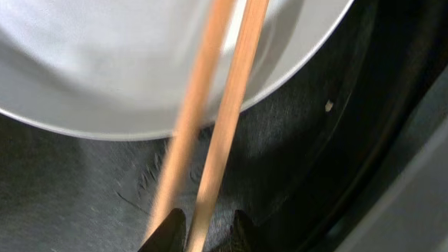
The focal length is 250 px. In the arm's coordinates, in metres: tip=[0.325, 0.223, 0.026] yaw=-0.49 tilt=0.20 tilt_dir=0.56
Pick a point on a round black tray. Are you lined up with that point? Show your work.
Round black tray: pixel (78, 194)
Going straight down, the gripper lands at: (200, 180)
Gap right in the image ~ -0.063 m
Gap up in the image ~ -0.007 m
Image right, in the arm's axes = (cos(yaw), sin(yaw)) = (cos(-0.49), sin(-0.49)) = (0.882, -0.471)
Image up, in the arm's axes = (-sin(yaw), cos(yaw)) = (0.471, 0.882)
Move = gap right * image right + gap up * image up = -0.063 * (0.882, -0.471) + (-0.007) * (0.471, 0.882) = (-0.059, 0.023) m
Goal = tip + move = (0.325, 0.223) + (-0.059, 0.023) = (0.266, 0.246) m
Distance to move = sqrt((-0.059)**2 + 0.023**2) = 0.063 m
Lined up (within 0.02 m)? 0.063 >= 0.02, so no
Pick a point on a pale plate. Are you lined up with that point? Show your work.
Pale plate: pixel (78, 62)
Going straight down, the gripper lands at: (200, 180)
Gap right in the image ~ -0.055 m
Gap up in the image ~ 0.059 m
Image right, in the arm's axes = (cos(yaw), sin(yaw)) = (cos(-0.49), sin(-0.49)) = (0.882, -0.471)
Image up, in the arm's axes = (-sin(yaw), cos(yaw)) = (0.471, 0.882)
Move = gap right * image right + gap up * image up = -0.055 * (0.882, -0.471) + 0.059 * (0.471, 0.882) = (-0.021, 0.078) m
Goal = tip + move = (0.325, 0.223) + (-0.021, 0.078) = (0.304, 0.301) m
Distance to move = sqrt((-0.021)**2 + 0.078**2) = 0.081 m
Lined up (within 0.02 m)? 0.081 >= 0.02, so no
